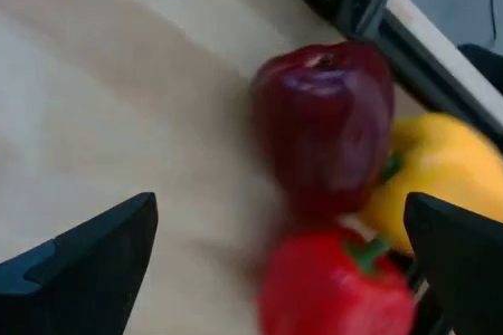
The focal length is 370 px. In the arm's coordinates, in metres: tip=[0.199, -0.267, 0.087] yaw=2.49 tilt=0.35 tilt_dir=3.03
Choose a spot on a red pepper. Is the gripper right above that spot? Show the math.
Red pepper: at (338, 305)
Going straight down, the gripper lands at: (224, 156)
Gap right in the picture ~ 0.043 m
Gap up in the picture ~ -0.064 m
Picture right, in the arm's axes = (cos(yaw), sin(yaw)) = (cos(2.49), sin(2.49)) = (-0.795, 0.606)
Picture up, in the arm's axes = (-sin(yaw), cos(yaw)) = (-0.606, -0.795)
Move = gap right * picture right + gap up * picture up = 0.043 * (-0.795, 0.606) + (-0.064) * (-0.606, -0.795) = (0.005, 0.077) m
Target = tip + move = (0.199, -0.267) + (0.005, 0.077) = (0.204, -0.190) m
Distance to move = sqrt(0.005**2 + 0.077**2) = 0.077 m
Lined up (within 0.02 m)? 0.077 >= 0.02, so no
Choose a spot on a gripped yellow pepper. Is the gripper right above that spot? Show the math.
Gripped yellow pepper: at (447, 163)
Going straight down, the gripper lands at: (224, 156)
Gap right in the picture ~ 0.098 m
Gap up in the picture ~ 0.002 m
Picture right, in the arm's axes = (cos(yaw), sin(yaw)) = (cos(2.49), sin(2.49)) = (-0.795, 0.606)
Picture up, in the arm's axes = (-sin(yaw), cos(yaw)) = (-0.606, -0.795)
Move = gap right * picture right + gap up * picture up = 0.098 * (-0.795, 0.606) + 0.002 * (-0.606, -0.795) = (-0.079, 0.058) m
Target = tip + move = (0.199, -0.267) + (-0.079, 0.058) = (0.120, -0.209) m
Distance to move = sqrt((-0.079)**2 + 0.058**2) = 0.098 m
Lined up (within 0.02 m)? 0.098 >= 0.02, so no
